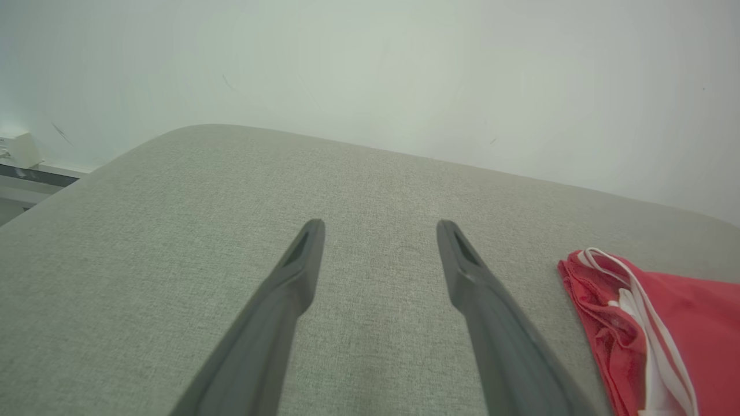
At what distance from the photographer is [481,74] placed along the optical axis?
21.25 inches

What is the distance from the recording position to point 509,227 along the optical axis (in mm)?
301

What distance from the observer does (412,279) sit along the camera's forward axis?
225mm

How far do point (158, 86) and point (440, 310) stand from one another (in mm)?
735

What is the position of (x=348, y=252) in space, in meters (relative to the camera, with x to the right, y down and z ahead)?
(-0.019, 0.028, 0.237)

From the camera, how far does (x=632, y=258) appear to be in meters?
0.291

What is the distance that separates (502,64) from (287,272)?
61.0 cm

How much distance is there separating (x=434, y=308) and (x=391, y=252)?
6.0 centimetres

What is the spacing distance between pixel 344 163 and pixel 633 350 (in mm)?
329

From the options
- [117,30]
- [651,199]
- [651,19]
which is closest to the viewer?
[651,19]

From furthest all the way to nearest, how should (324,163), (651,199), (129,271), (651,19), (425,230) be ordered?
1. (651,199)
2. (651,19)
3. (324,163)
4. (425,230)
5. (129,271)

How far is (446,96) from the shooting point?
56.7 centimetres

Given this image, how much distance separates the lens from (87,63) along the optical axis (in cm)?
56.4

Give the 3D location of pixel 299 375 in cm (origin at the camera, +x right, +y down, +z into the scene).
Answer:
(-4.3, 9.3, 16.4)

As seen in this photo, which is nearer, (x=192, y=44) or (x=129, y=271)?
(x=129, y=271)

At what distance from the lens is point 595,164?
2.046 ft

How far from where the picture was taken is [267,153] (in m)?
0.369

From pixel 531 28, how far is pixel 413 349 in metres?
0.592

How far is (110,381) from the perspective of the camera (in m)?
0.146

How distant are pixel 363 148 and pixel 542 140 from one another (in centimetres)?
42.5

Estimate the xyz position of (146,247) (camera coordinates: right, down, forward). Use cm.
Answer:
(-18.0, 2.3, 21.8)

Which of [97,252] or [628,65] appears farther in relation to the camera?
[628,65]

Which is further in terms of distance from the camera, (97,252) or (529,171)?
(529,171)
